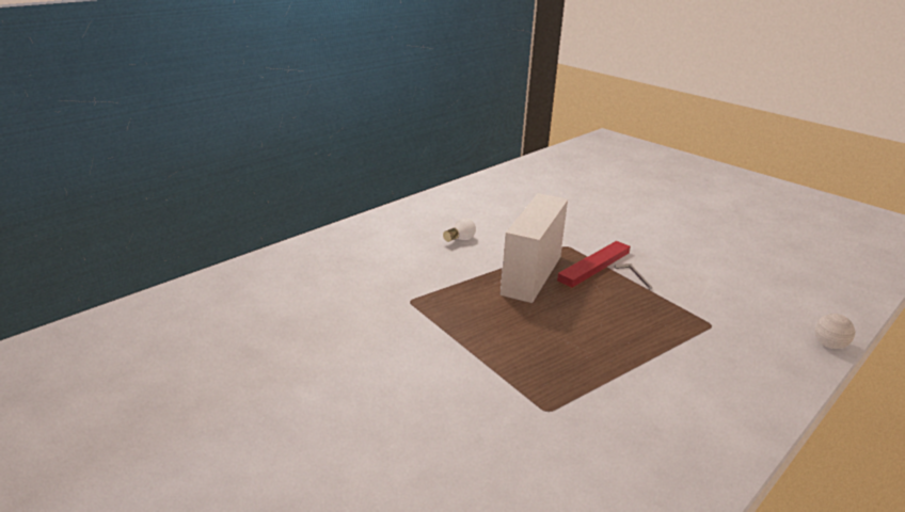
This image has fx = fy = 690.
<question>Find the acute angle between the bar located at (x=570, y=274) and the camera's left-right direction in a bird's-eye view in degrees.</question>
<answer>about 46 degrees</answer>
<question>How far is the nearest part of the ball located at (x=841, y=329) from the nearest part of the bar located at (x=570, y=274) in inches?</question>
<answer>about 10 inches</answer>
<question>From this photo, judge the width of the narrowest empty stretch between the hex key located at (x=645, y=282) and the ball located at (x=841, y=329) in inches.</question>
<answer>about 7 inches</answer>
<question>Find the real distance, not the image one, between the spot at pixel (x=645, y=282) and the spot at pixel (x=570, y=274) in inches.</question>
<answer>about 4 inches</answer>
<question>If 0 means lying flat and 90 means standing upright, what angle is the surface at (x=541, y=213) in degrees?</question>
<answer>about 0 degrees</answer>
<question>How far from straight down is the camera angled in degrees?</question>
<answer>about 62 degrees</answer>
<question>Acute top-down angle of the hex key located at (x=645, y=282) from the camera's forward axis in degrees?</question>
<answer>about 15 degrees</answer>
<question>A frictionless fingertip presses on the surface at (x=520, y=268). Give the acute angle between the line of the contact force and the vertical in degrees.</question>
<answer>about 90 degrees</answer>
